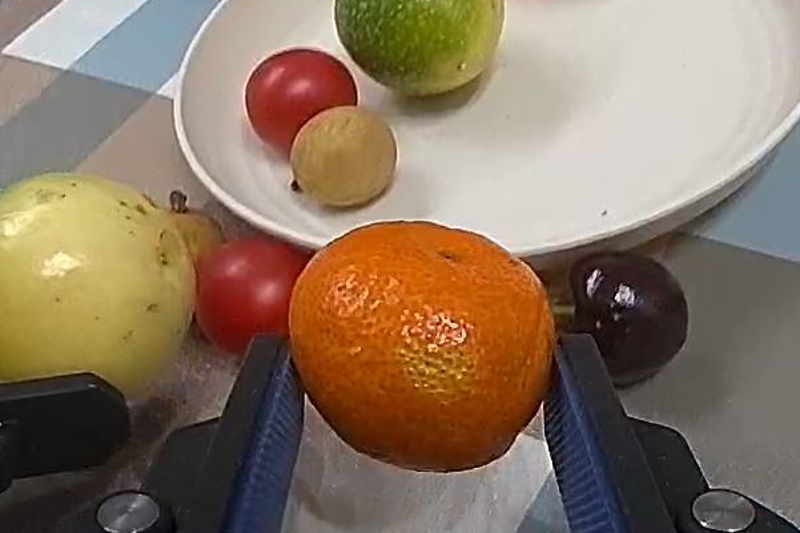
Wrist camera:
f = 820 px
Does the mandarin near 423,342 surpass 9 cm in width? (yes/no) No
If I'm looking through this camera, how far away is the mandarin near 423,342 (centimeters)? About 10.6 cm
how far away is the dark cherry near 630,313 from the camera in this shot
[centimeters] About 15.6 cm
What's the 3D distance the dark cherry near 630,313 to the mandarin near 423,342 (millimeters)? About 65 mm
